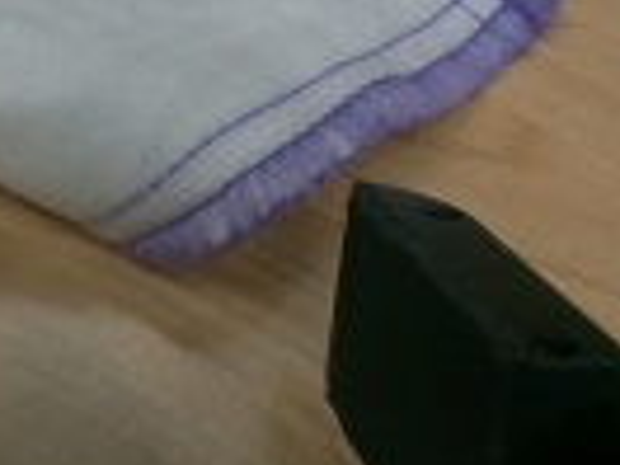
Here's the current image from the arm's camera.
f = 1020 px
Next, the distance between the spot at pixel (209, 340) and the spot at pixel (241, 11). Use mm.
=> 46 millimetres
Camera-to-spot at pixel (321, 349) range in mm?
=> 125 millimetres
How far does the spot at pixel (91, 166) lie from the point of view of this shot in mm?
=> 121 millimetres
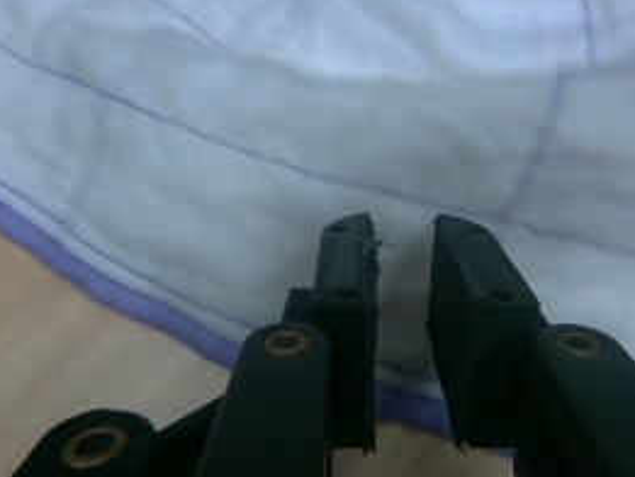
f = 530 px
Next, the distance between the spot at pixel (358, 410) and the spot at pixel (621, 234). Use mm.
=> 84 millimetres
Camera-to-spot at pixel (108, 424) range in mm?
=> 62 millimetres
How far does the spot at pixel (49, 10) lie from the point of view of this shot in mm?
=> 177 millimetres
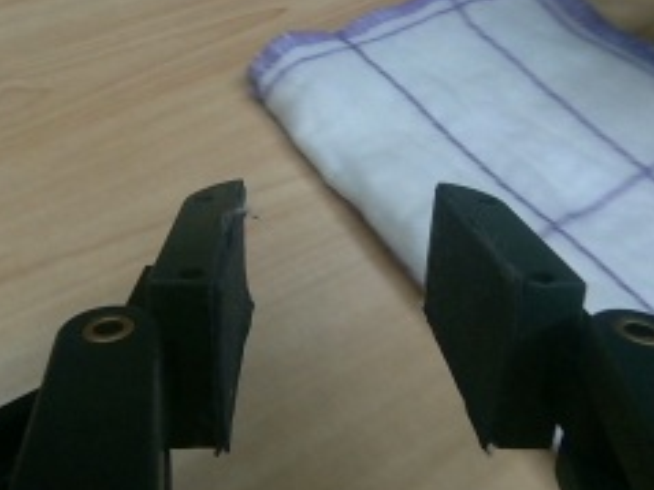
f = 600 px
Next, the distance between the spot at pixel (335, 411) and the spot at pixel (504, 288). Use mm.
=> 78 millimetres
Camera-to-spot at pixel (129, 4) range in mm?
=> 210 millimetres
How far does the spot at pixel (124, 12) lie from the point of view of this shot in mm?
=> 208 millimetres
